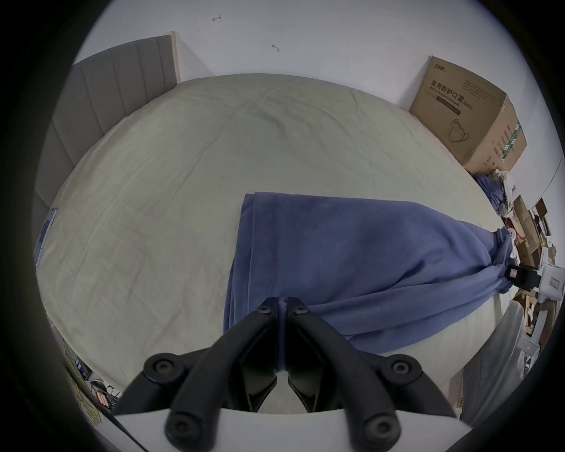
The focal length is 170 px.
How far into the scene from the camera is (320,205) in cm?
15.9

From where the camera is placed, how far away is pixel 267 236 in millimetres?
142

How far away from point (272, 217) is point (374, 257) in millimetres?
103

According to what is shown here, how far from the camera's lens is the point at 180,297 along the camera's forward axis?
11.4 centimetres

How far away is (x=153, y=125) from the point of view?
27.5cm

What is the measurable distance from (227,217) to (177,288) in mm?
82

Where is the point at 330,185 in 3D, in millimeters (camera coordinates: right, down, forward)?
(60, -51, 199)

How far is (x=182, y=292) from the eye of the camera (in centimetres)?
11.6

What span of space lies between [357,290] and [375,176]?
0.181 metres

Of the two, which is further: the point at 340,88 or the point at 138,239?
the point at 340,88

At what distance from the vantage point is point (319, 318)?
78 mm

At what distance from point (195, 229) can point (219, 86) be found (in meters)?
0.634

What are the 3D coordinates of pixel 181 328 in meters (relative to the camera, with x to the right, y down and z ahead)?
(-0.080, 0.081, 0.100)

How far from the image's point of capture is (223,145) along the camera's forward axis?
0.226 m

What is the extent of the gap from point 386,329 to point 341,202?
13.0 cm

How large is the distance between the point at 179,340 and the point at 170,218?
0.394 feet

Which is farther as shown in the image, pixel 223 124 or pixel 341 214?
pixel 223 124

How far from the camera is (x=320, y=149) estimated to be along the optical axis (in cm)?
24.2

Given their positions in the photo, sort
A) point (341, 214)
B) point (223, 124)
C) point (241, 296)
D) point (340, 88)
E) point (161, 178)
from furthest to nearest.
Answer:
point (340, 88), point (223, 124), point (161, 178), point (341, 214), point (241, 296)

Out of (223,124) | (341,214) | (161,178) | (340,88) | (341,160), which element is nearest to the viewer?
(341,214)

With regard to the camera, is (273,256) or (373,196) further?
(373,196)

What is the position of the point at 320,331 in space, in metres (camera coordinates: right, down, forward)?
(0.017, 0.049, 0.067)

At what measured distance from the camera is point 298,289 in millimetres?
124
